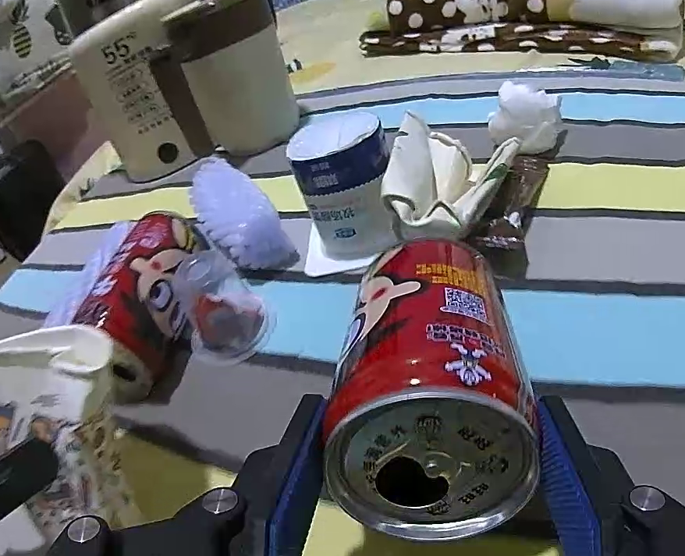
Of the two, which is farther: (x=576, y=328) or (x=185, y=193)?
(x=185, y=193)

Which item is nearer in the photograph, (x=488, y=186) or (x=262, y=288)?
(x=488, y=186)

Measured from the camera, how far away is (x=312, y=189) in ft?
0.72

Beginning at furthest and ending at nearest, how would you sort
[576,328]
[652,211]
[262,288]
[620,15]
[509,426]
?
[620,15] > [262,288] > [652,211] > [576,328] > [509,426]

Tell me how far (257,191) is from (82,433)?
0.16 metres

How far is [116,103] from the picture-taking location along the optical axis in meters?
0.38

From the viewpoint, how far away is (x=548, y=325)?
17.2cm

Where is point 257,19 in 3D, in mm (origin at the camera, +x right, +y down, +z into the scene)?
(-72, -196, 327)

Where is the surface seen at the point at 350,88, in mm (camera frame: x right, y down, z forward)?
(3, -184, 443)

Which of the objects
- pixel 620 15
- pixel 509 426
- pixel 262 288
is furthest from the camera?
pixel 620 15

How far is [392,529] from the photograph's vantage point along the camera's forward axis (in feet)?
0.34

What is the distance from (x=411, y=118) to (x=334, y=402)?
176 millimetres

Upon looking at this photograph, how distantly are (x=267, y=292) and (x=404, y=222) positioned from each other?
88 mm

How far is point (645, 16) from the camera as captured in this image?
0.47 m

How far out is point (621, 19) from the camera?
0.50 metres

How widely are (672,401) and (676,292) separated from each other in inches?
2.09

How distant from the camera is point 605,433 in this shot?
132 millimetres

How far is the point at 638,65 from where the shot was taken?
0.49m

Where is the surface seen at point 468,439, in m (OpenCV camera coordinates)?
(0.026, 0.034, 0.094)

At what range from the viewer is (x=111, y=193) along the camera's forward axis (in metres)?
0.45

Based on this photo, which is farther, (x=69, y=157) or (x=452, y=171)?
(x=69, y=157)

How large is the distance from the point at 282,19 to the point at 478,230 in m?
1.25

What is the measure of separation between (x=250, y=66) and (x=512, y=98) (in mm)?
202
